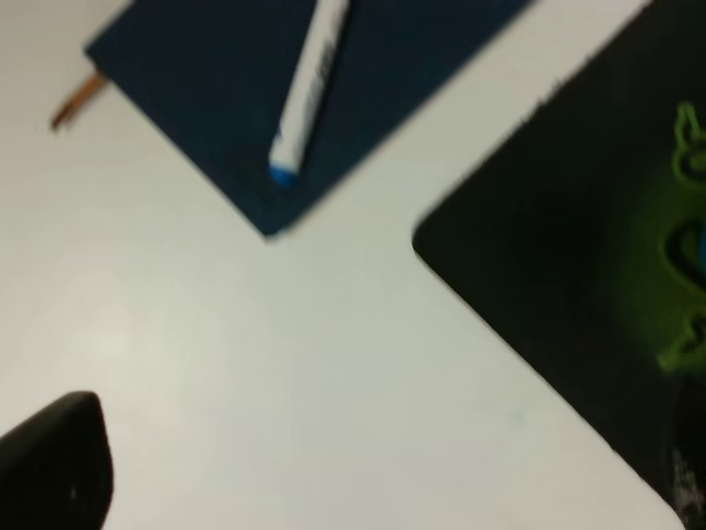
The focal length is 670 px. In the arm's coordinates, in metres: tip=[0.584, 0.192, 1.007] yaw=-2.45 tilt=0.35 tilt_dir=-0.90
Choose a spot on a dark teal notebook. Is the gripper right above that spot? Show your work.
Dark teal notebook: at (206, 66)
Going straight down, the gripper lands at: (360, 295)
Error right in the picture ≈ -0.084 m
Error up in the picture ≈ 0.128 m
Picture right, in the arm's axes = (cos(yaw), sin(yaw)) = (cos(-2.45), sin(-2.45)) = (-0.770, -0.638)
Picture up, in the arm's axes = (-sin(yaw), cos(yaw)) = (0.638, -0.770)
Move = error right · picture right + error up · picture up = -0.084 · (-0.770, -0.638) + 0.128 · (0.638, -0.770) = (0.146, -0.045) m
Target = tip + move = (0.584, 0.192) + (0.146, -0.045) = (0.730, 0.147) m
Distance to move = √(0.146² + (-0.045)²) = 0.153 m
Lined up (within 0.02 m)? 0.153 ≥ 0.02, so no
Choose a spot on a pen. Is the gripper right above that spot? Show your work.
Pen: at (312, 72)
Going straight down, the gripper lands at: (360, 295)
Error right in the picture ≈ -0.024 m
Error up in the picture ≈ 0.123 m
Picture right, in the arm's axes = (cos(yaw), sin(yaw)) = (cos(-2.45), sin(-2.45)) = (-0.770, -0.638)
Picture up, in the arm's axes = (-sin(yaw), cos(yaw)) = (0.638, -0.770)
Move = error right · picture right + error up · picture up = -0.024 · (-0.770, -0.638) + 0.123 · (0.638, -0.770) = (0.097, -0.079) m
Target = tip + move = (0.584, 0.192) + (0.097, -0.079) = (0.681, 0.113) m
Distance to move = √(0.097² + (-0.079)²) = 0.125 m
Lined up (within 0.02 m)? 0.125 ≥ 0.02, so no
